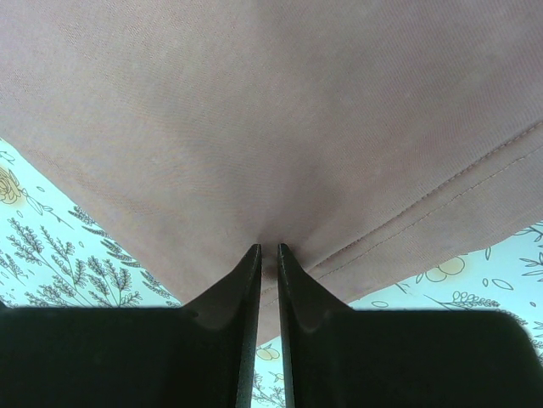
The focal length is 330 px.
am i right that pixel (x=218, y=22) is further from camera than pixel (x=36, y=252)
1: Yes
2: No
2
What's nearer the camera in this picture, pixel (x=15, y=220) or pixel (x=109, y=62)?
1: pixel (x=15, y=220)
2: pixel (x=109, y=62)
2
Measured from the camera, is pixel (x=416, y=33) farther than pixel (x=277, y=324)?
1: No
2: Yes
1
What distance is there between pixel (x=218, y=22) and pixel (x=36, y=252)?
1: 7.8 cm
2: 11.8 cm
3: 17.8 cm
3
